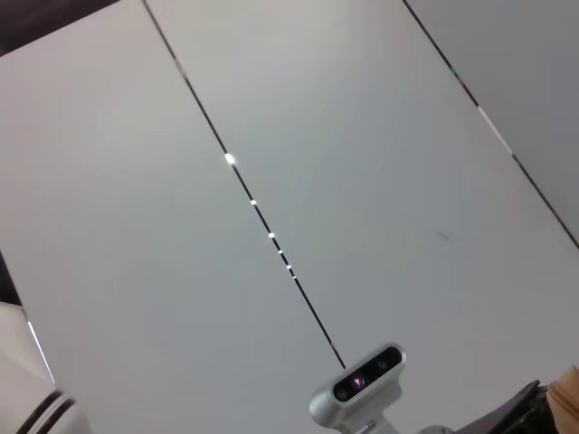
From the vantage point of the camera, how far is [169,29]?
0.991m

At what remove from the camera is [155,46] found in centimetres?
98.3

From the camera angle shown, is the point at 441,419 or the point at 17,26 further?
the point at 17,26

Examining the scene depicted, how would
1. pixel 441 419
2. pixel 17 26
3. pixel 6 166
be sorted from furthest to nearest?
pixel 17 26 → pixel 6 166 → pixel 441 419

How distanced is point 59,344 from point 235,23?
621mm

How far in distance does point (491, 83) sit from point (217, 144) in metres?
0.460

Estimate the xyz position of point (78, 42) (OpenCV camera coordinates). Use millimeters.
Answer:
(-390, -315, 992)

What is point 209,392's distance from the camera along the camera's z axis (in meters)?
0.844

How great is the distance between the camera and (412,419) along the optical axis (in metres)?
0.823

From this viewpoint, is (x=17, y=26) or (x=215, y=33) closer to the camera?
(x=215, y=33)

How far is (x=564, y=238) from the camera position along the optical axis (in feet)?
2.873

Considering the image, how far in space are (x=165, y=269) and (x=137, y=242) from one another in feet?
0.213

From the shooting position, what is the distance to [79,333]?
872mm

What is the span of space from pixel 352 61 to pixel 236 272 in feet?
1.380

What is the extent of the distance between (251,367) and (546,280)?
480mm

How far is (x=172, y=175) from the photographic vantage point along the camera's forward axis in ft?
3.032

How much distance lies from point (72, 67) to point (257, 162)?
37.6 cm

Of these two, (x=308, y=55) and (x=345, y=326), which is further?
(x=308, y=55)

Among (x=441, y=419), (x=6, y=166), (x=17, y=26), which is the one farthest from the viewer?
(x=17, y=26)

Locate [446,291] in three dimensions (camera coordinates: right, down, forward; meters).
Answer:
(0.237, 0.116, 0.865)

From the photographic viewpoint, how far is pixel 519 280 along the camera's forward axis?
864 mm

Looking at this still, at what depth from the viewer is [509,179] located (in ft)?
2.962

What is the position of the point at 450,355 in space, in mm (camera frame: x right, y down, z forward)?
(237, 210, 842)
